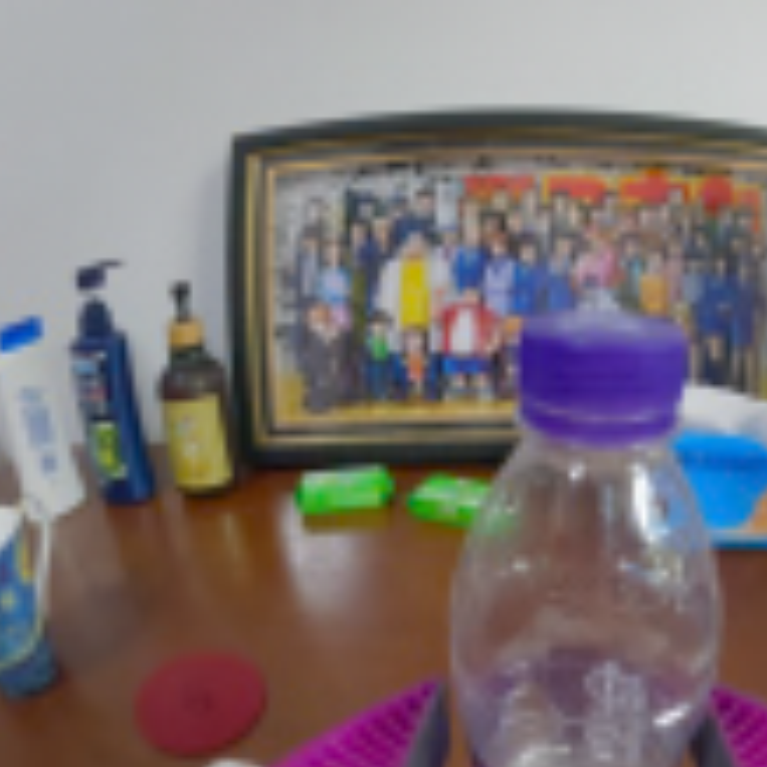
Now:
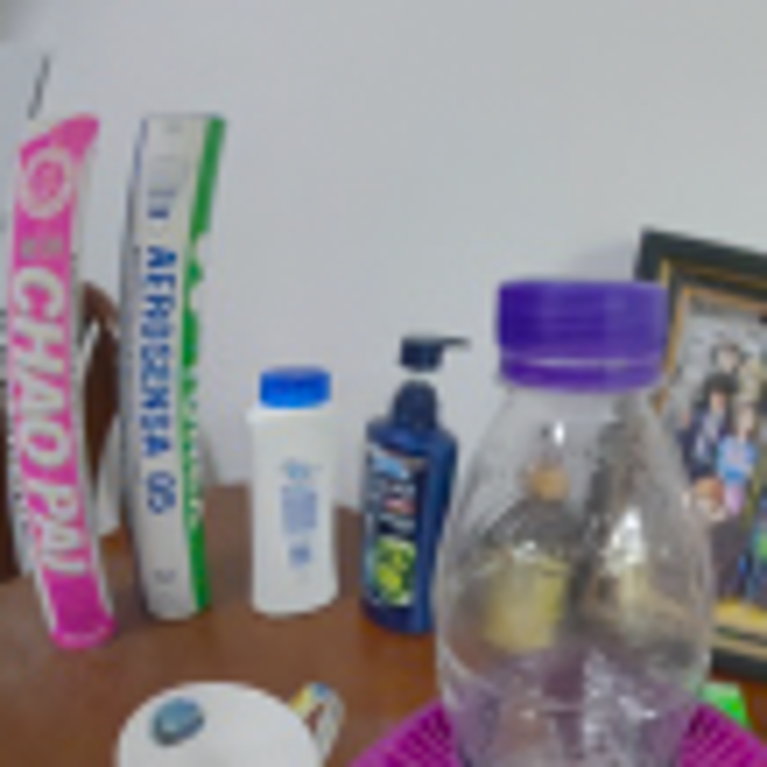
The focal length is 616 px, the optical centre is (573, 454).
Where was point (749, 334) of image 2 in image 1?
[329, 186]
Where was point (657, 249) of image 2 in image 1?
[244, 148]
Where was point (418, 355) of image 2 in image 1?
[89, 278]
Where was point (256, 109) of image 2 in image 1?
out of view
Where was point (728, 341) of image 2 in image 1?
[312, 197]
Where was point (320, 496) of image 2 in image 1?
[50, 411]
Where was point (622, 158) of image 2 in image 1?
[225, 91]
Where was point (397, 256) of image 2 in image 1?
[86, 225]
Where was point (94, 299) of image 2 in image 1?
out of view
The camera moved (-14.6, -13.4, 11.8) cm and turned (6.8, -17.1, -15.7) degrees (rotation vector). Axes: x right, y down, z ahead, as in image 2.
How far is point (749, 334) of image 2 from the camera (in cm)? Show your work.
Same point in image 1: (329, 186)
Lens distortion: too large to triangulate
Depth by eye ≈ 47.8 cm
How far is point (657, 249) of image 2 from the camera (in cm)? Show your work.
Same point in image 1: (244, 148)
Lens distortion: too large to triangulate
Depth by eye ≈ 46.7 cm
